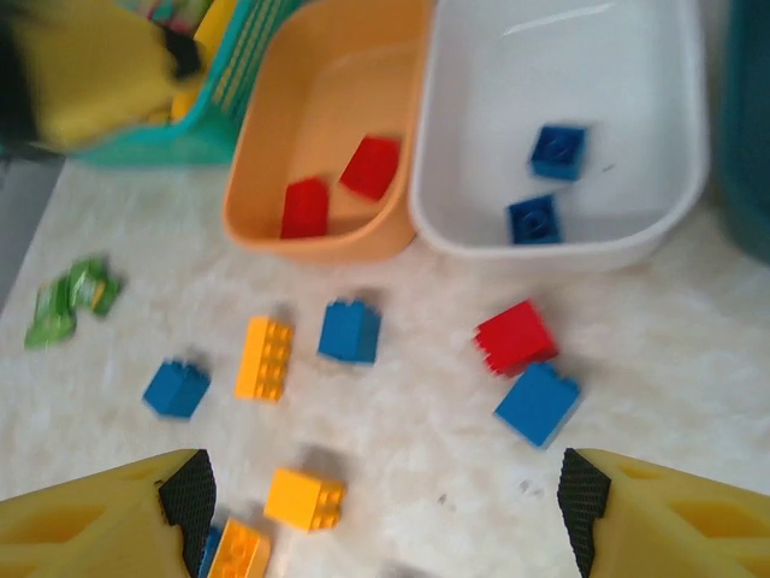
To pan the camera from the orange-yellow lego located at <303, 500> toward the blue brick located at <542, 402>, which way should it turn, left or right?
Right
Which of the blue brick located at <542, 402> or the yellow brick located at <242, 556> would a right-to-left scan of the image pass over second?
The yellow brick
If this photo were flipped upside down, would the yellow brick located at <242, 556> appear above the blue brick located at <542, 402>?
Yes
